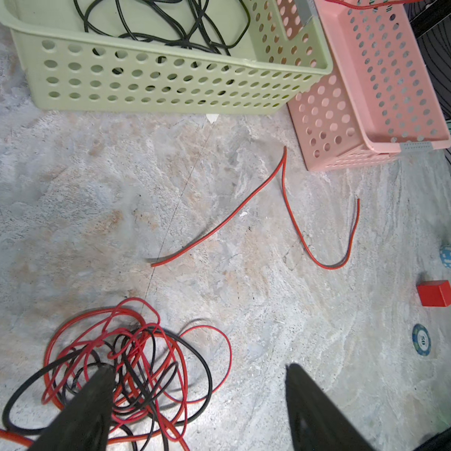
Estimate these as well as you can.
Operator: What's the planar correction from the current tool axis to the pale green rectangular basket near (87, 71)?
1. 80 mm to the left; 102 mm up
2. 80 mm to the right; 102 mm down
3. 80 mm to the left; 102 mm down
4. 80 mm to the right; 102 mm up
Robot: 1
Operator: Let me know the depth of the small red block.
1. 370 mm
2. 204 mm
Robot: 1
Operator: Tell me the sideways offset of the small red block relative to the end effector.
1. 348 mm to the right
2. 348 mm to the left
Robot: 1
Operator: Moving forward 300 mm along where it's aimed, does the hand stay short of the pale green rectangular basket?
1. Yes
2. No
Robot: 2
